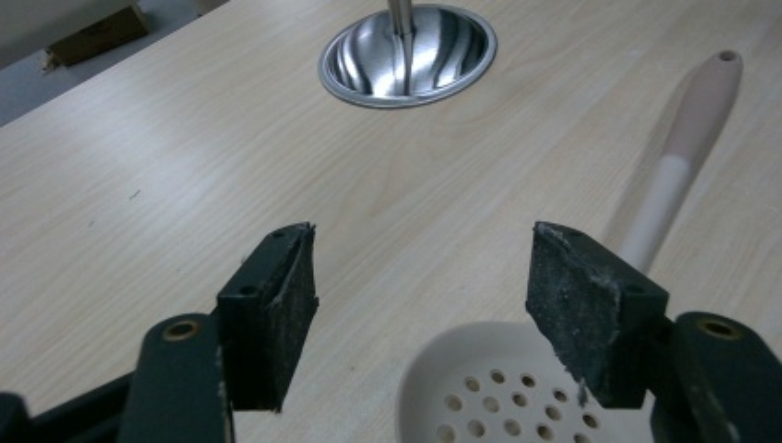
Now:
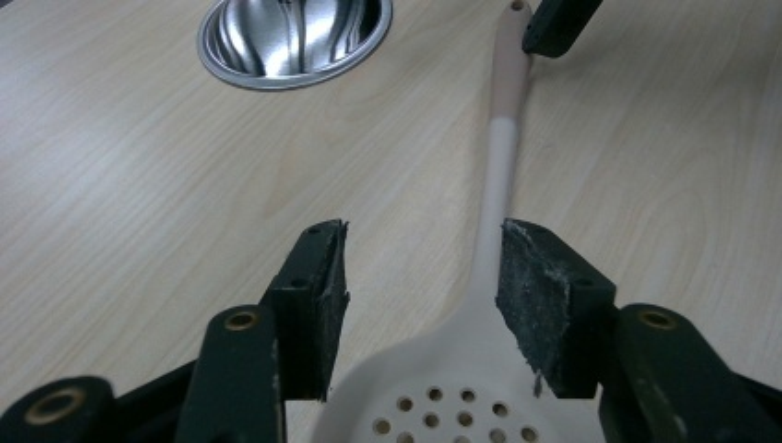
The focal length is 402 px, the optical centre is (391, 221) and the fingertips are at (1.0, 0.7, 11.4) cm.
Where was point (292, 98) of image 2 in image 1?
[400, 116]
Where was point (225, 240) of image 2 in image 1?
[334, 233]
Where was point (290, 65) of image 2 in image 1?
[396, 88]
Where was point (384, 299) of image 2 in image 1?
[482, 299]
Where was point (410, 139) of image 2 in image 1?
[511, 157]
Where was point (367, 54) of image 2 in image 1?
[472, 81]
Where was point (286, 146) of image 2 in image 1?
[393, 156]
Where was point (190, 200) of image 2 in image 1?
[305, 195]
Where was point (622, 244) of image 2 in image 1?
[738, 272]
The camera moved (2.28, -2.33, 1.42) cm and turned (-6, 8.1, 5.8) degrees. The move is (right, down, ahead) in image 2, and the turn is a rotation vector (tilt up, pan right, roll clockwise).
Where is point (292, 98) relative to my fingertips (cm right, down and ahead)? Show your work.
In image 1: (400, 116)
Lens distortion: small
With the camera's turn undone = (400, 116) rotated by (6, -8.1, -5.8) degrees = (329, 71)
Disparity in x = 329 - 292 = 37 px
Pixels from centre = 329 - 391 = -62 px
Depth = (focal length * move right - pixels from centre * move ahead) / disparity = (402 * 2.28 - (-62) * 1.42) / 37 = (916.56 - (-88.04)) / 37 = 1004.6 / 37 = 27.2 cm
Right of the camera = (x - centre x) * depth / focal length = (292 - 391) * 27.2 / 402 = -6.7 cm
Down from the camera = (y - centre y) * depth / focal length = (98 - 221) * 27.2 / 402 = -8.3 cm
Offset = (right, down, depth) - fingertips = (-6.7, -8.3, 27.2) - (1.0, 0.7, 11.4) = (-7.7, -9.0, 15.8) cm
Between the fingers? no
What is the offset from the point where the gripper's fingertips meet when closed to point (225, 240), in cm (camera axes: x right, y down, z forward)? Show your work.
In image 1: (334, 233)
Lens distortion: small
With the camera's turn undone = (334, 233) rotated by (6, -8.1, -5.8) degrees = (274, 199)
Disparity in x = 274 - 225 = 49 px
Pixels from centre = 274 - 391 = -117 px
Depth = (focal length * move right - pixels from centre * move ahead) / disparity = (402 * 2.28 - (-117) * 1.42) / 49 = (916.56 - (-166.14)) / 49 = 1082.7 / 49 = 22.1 cm
Right of the camera = (x - centre x) * depth / focal length = (225 - 391) * 22.1 / 402 = -9.1 cm
Down from the camera = (y - centre y) * depth / focal length = (240 - 221) * 22.1 / 402 = 1.0 cm
Offset = (right, down, depth) - fingertips = (-9.1, 1.0, 22.1) - (1.0, 0.7, 11.4) = (-10.1, 0.3, 10.7) cm
Between the fingers? no
